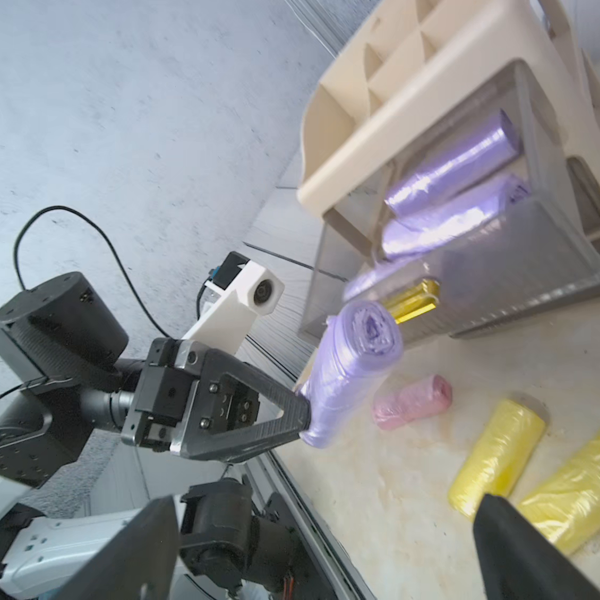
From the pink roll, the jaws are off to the left as seen in the photo.
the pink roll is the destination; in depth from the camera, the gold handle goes farther
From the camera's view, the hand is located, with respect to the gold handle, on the left.
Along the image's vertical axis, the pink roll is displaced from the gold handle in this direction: down.
